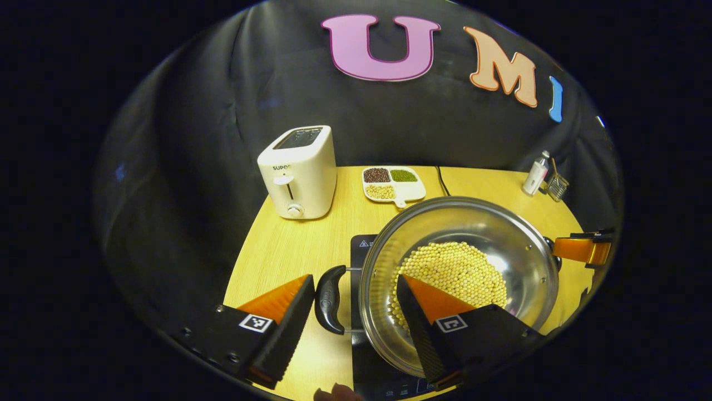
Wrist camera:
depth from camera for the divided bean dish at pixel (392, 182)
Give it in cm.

43.1 cm

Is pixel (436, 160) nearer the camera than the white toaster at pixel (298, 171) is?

No

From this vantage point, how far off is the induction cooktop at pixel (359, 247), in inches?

10.3 in

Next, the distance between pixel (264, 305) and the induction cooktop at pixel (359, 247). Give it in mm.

186 mm

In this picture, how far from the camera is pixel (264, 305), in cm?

8.7 cm

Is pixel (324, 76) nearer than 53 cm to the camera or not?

Yes

